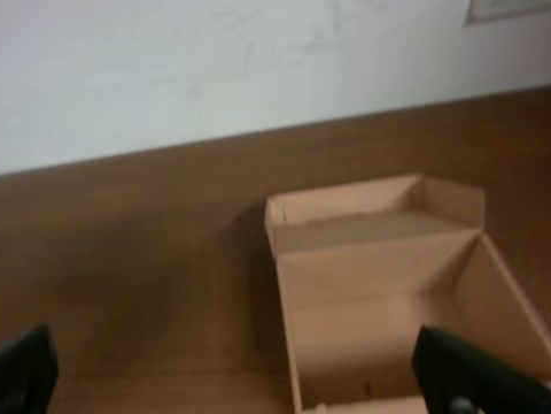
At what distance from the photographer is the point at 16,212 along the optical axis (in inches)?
22.69

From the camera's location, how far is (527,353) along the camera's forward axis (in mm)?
299

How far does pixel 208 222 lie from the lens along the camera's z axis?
1.718 ft

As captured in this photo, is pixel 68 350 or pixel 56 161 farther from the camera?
pixel 56 161

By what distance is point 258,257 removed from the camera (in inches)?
18.80

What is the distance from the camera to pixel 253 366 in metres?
0.388

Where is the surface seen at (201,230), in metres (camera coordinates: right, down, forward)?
(-0.105, 0.033, 0.515)

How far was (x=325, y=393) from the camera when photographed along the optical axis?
0.366m

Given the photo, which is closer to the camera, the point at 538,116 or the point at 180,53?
the point at 180,53

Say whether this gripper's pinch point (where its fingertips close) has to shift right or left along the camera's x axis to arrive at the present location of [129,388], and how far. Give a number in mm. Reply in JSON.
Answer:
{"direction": "left", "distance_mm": 146}

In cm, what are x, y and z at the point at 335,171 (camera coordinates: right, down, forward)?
(8.8, -5.2, 56.7)

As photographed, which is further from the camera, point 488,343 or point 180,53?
point 180,53

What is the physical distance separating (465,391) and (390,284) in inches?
13.50

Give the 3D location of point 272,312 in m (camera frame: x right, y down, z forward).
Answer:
(-0.004, 0.120, 0.427)

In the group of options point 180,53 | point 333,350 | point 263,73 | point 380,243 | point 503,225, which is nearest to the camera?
point 380,243

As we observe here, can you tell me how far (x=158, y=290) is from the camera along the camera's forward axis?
1.499 ft

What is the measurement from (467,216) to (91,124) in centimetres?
57.2

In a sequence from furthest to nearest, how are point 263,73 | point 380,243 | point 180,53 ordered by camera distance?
1. point 263,73
2. point 180,53
3. point 380,243

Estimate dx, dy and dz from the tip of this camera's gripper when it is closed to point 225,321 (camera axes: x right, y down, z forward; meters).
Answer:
(-0.048, 0.096, 0.329)

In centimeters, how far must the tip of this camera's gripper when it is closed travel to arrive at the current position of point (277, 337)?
33.0

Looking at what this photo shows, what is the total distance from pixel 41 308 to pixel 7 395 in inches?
18.27

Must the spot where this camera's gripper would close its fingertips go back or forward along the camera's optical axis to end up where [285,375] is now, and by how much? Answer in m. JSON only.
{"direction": "forward", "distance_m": 0.286}

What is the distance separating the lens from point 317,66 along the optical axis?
58.7 centimetres

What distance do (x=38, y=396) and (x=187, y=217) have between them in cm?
45.8

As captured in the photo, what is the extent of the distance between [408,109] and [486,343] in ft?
1.334

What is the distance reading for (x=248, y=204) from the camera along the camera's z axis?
21.27 inches

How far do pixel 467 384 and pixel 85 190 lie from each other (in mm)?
631
